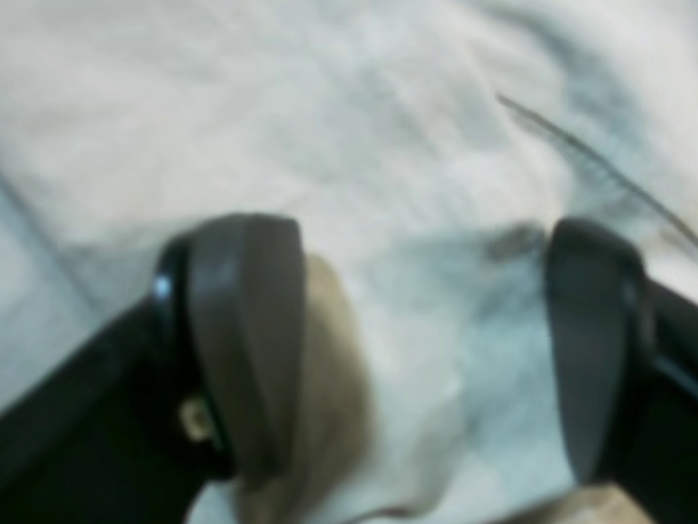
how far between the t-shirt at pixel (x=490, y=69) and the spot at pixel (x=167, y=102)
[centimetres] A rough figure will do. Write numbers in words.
six centimetres
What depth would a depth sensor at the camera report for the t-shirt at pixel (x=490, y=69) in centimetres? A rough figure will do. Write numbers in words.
eleven centimetres
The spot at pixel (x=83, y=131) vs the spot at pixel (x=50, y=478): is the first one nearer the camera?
no
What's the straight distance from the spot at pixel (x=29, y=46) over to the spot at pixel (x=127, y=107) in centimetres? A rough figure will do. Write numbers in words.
two centimetres
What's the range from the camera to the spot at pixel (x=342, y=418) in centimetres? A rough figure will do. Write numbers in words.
eleven centimetres
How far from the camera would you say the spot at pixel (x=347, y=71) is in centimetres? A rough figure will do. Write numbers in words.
eleven centimetres
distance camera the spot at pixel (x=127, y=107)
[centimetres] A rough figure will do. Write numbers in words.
twelve centimetres
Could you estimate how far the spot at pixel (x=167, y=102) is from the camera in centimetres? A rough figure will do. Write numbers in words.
twelve centimetres
